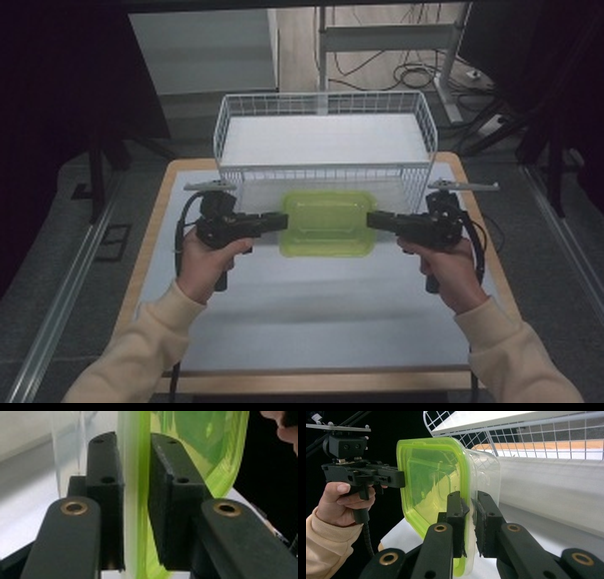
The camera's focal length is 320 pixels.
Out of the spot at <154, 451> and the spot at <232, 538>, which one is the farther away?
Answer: the spot at <154, 451>
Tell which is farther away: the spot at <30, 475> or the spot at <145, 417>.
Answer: the spot at <30, 475>
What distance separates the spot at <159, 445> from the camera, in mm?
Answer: 103 millimeters
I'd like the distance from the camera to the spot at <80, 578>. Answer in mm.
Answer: 55 millimeters
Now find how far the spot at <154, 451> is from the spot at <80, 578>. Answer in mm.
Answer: 55 millimeters
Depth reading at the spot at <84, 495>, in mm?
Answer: 87 millimeters
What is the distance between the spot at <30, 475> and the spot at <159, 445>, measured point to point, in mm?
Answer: 272 millimeters
